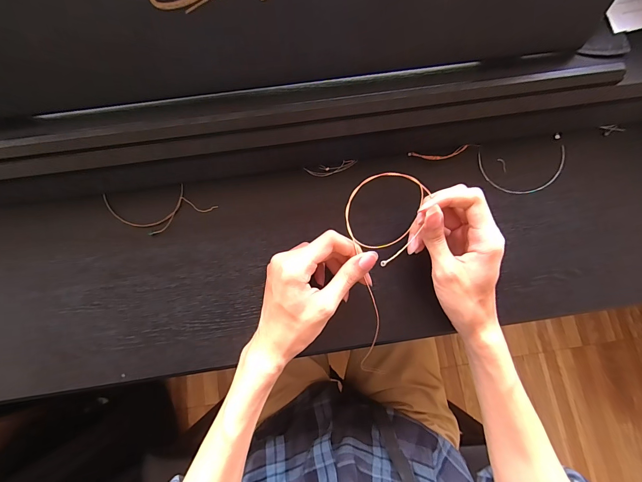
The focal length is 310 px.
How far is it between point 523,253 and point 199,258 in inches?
13.63

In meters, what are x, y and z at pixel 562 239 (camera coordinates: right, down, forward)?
(0.260, -0.001, 0.338)

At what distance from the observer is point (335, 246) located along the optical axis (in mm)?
271

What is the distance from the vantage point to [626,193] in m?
0.341

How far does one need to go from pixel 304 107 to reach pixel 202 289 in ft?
0.678

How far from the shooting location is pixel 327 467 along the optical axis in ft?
1.283

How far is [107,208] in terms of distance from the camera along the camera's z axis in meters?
0.327

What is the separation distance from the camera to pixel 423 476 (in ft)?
1.286

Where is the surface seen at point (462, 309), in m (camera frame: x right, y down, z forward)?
(0.124, 0.060, 0.275)

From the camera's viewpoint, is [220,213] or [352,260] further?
[220,213]

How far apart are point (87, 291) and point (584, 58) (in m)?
0.536

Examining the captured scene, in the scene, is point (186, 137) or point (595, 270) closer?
point (186, 137)

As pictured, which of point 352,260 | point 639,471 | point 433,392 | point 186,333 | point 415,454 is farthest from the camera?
point 639,471

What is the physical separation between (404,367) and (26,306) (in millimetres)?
479

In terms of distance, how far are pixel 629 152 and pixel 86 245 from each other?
1.927 ft

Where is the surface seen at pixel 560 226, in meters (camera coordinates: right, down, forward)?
(0.259, -0.015, 0.339)

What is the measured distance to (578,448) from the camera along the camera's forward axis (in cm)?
95.7

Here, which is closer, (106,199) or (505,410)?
(505,410)

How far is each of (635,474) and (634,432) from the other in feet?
0.377

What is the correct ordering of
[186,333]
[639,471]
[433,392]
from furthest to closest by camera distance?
[639,471], [433,392], [186,333]

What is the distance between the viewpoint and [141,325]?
1.058 feet

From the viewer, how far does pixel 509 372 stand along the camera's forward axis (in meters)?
0.290

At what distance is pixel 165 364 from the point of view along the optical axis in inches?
12.58
